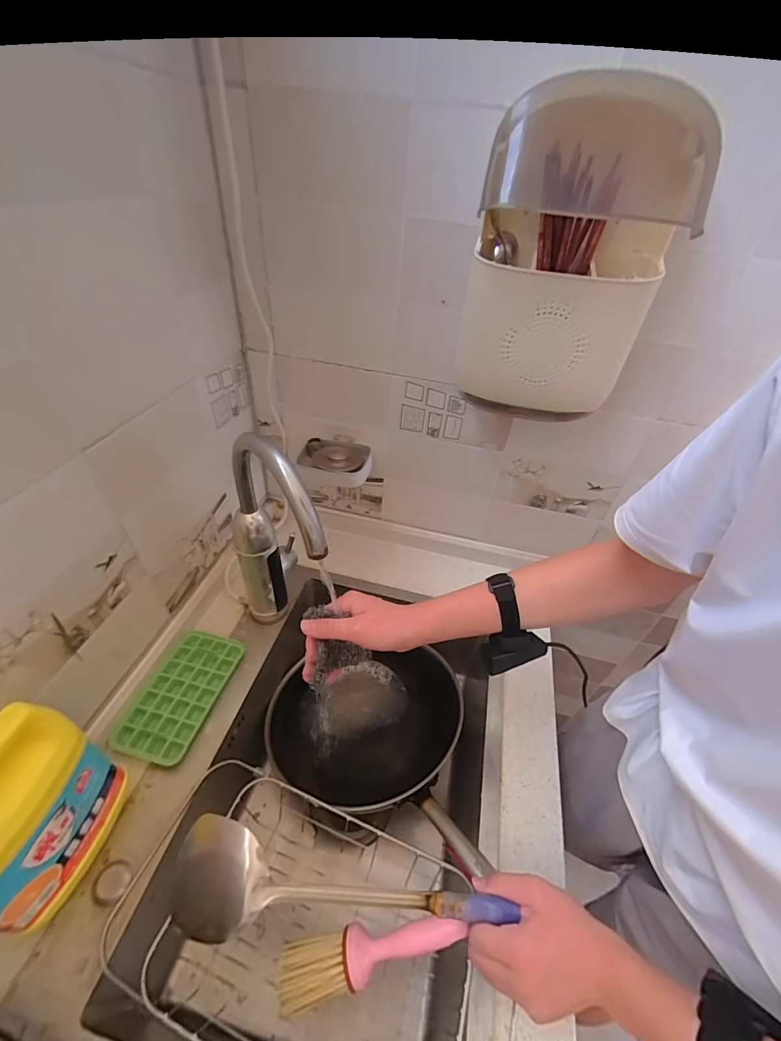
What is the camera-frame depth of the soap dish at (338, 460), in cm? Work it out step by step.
Opposite edges: (296, 460), (371, 465)
Physical span across the view ≈ 13.1 cm
Apparent span = sqrt((371 - 296)^2 + (465 - 460)^2) = 75 px
Focal length ≈ 400 px
Depth = focal length * physical span / apparent span = 400 * 13.1 / 75 = 69.9 cm
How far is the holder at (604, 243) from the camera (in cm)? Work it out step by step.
Opposite edges: (627, 69), (540, 414)
Physical span across the view ≈ 39.2 cm
Apparent span = sqrt((627 - 540)^2 + (414 - 69)^2) = 356 px
Depth = focal length * physical span / apparent span = 400 * 39.2 / 356 = 44.0 cm
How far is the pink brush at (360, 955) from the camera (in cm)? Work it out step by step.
Opposite edges: (277, 997), (467, 925)
Physical span across the view ≈ 21.9 cm
Apparent span = sqrt((467 - 277)^2 + (997 - 925)^2) = 203 px
Depth = focal length * physical span / apparent span = 400 * 21.9 / 203 = 43.2 cm
